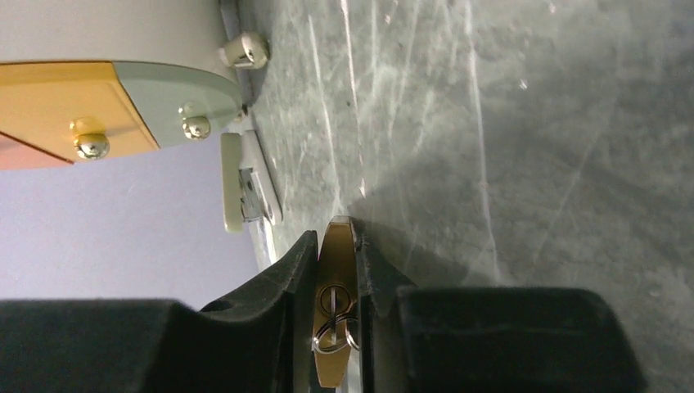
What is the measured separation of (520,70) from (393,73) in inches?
2.08

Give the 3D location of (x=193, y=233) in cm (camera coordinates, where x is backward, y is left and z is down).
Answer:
(-65.5, 29.6, 7.2)

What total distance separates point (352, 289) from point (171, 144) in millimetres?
318

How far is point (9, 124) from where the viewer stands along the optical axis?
21.6cm

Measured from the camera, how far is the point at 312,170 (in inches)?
9.26

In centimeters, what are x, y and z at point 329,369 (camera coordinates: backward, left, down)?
(-13.7, 0.9, 6.8)

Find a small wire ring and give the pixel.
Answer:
(335, 326)

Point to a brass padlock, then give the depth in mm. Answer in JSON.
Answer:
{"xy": [335, 278], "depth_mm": 130}

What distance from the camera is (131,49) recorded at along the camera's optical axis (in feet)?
0.639

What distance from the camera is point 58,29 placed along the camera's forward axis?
17.7cm

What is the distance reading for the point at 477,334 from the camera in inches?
1.23

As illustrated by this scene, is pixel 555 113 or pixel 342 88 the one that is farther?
pixel 342 88

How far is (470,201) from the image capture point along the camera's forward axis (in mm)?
104

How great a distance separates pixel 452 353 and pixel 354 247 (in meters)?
0.102

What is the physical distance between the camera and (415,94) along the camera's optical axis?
116 mm

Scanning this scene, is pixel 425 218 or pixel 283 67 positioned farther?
pixel 283 67

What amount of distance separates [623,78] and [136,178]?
66.9 cm

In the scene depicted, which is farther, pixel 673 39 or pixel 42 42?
pixel 42 42

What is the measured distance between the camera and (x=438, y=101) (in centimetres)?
10.7
